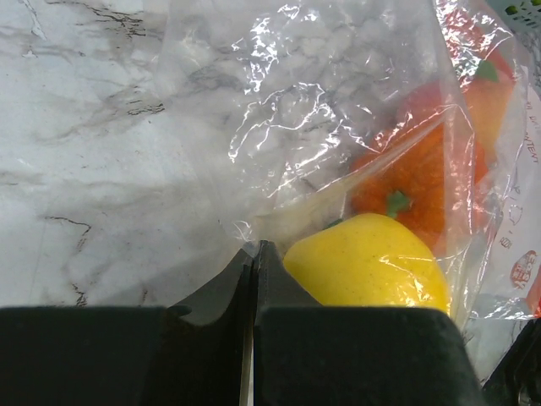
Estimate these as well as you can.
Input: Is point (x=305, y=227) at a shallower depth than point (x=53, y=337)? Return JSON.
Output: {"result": false}
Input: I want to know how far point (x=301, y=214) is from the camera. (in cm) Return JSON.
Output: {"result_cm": 18.1}
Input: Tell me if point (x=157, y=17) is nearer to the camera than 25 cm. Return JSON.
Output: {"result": true}
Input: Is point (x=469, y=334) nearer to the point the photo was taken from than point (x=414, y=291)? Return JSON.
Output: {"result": false}
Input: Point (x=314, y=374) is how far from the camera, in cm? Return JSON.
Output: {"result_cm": 2.9}
